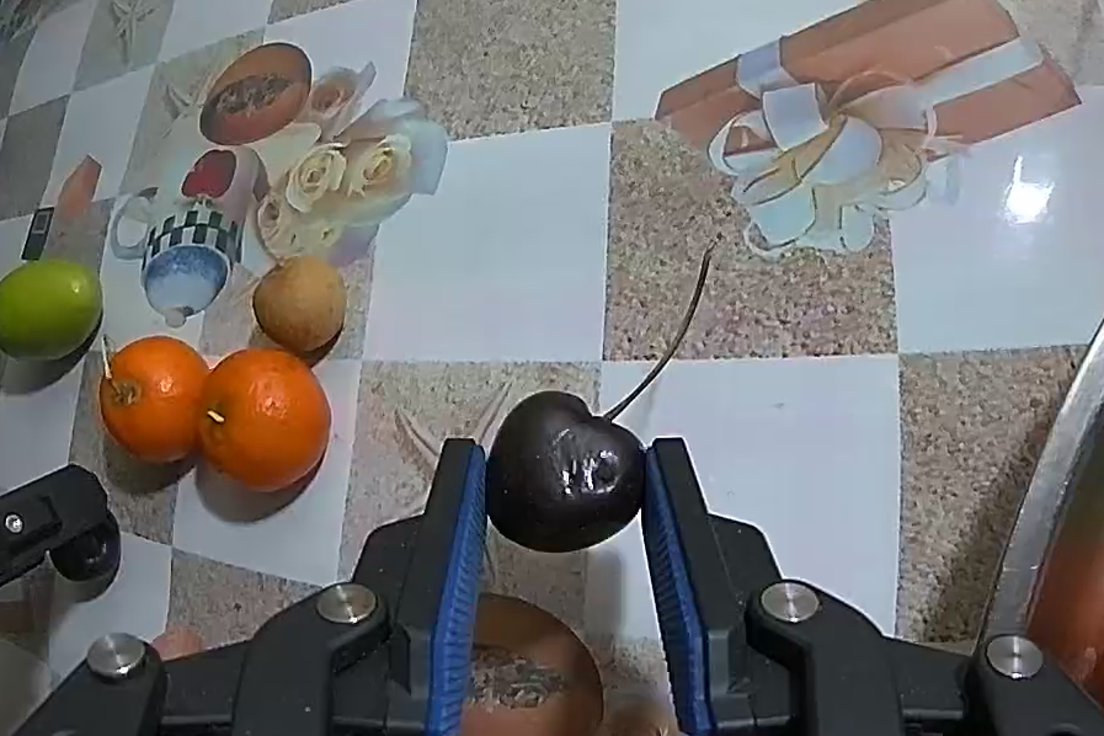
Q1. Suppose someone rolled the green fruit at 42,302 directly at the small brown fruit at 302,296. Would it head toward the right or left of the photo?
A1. right

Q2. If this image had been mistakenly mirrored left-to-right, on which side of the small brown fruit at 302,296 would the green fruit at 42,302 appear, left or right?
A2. right

